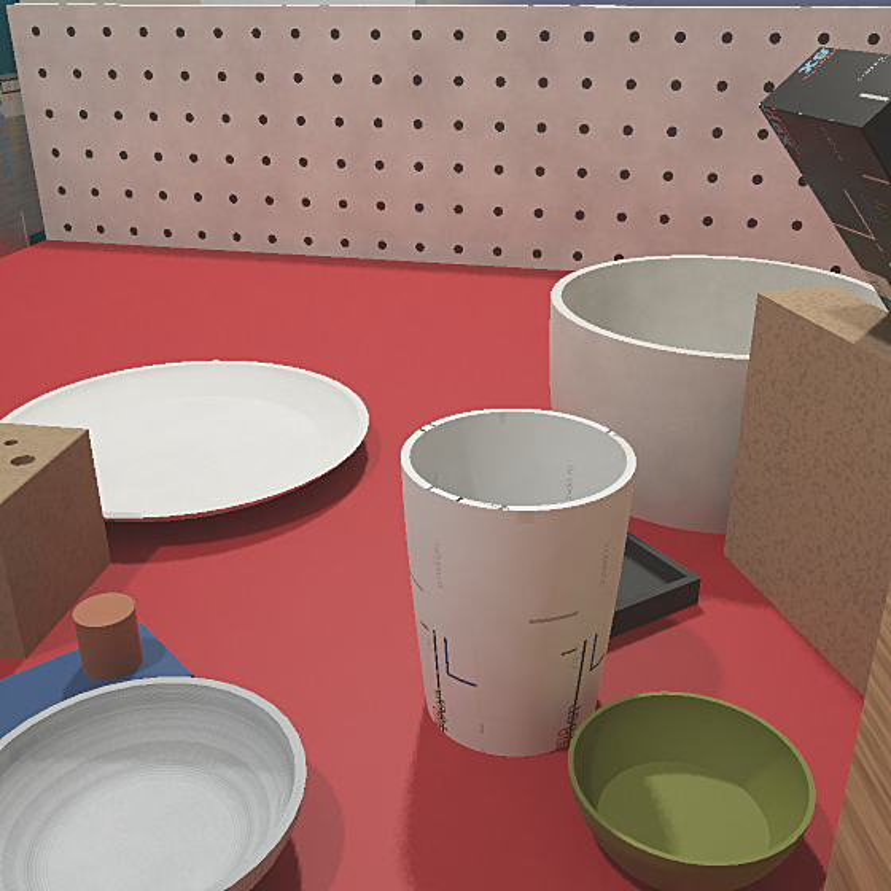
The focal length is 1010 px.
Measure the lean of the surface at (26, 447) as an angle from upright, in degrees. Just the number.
89
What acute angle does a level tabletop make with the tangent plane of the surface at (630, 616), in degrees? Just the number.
90
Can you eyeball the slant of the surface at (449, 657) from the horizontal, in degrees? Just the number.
85
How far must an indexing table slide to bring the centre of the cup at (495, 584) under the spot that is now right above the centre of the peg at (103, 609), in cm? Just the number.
13.7
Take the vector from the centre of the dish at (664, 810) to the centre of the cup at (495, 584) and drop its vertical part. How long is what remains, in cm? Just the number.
7.4
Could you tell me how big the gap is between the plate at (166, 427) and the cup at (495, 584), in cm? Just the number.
12.1
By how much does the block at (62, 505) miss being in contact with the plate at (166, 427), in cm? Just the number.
0.8
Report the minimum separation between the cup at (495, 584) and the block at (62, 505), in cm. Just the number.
14.1
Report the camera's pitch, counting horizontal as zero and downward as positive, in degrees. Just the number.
25
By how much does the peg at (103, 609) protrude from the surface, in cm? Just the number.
2.2
